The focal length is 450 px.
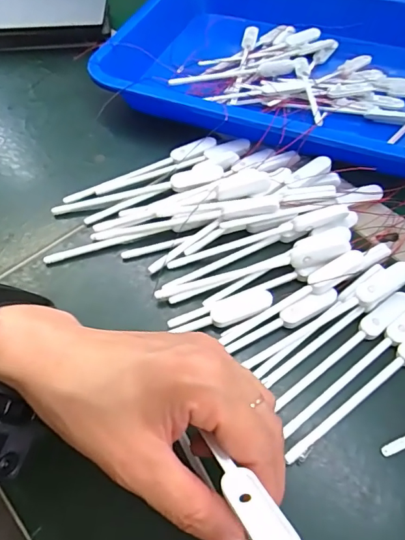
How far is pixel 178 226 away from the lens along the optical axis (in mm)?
358

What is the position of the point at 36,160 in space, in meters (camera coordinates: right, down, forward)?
(-0.151, -0.101, 0.419)

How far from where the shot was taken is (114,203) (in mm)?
379

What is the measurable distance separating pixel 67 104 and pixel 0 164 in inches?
3.77

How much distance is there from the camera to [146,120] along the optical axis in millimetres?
445

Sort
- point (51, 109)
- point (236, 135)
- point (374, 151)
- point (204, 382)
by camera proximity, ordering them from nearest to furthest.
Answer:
point (204, 382) → point (374, 151) → point (236, 135) → point (51, 109)

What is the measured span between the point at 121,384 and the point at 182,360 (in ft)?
0.091

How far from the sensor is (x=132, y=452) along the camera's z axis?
195 mm

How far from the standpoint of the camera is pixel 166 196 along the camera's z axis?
14.93 inches

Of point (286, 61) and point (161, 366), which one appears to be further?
point (286, 61)

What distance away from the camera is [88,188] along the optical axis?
39.6cm

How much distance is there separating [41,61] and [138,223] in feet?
0.891

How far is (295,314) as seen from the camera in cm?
31.4

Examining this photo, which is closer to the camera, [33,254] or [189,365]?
[189,365]

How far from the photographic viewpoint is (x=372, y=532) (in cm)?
25.1

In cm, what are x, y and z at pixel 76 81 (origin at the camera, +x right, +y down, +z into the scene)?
(-13.3, -20.1, 48.0)

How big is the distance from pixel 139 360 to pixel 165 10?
1.596 ft

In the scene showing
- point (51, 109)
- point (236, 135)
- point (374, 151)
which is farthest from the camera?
point (51, 109)

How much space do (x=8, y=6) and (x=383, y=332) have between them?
1.870 feet

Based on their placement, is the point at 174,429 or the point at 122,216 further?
the point at 122,216

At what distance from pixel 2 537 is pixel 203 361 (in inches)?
11.99

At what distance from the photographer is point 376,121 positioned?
16.85 inches

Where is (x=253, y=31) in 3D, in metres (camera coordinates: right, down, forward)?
(0.058, -0.268, 0.494)
